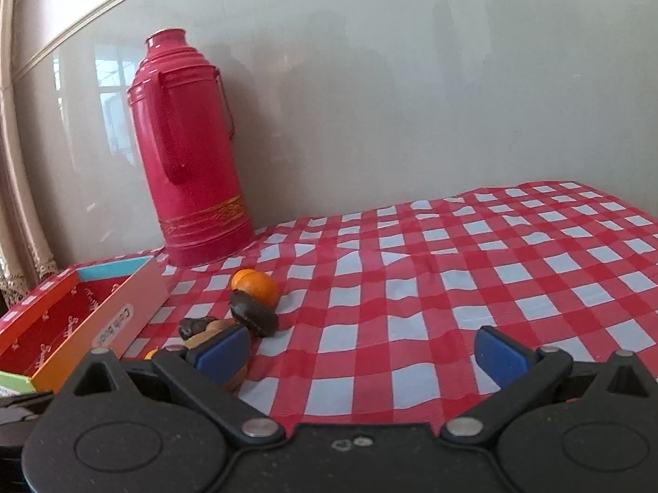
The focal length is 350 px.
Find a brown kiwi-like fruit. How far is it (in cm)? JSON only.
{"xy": [249, 311], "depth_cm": 26.7}
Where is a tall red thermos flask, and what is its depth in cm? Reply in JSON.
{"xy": [174, 93], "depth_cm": 38.1}
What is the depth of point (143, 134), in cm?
40.6
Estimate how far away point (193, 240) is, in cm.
45.8
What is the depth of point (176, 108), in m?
0.388
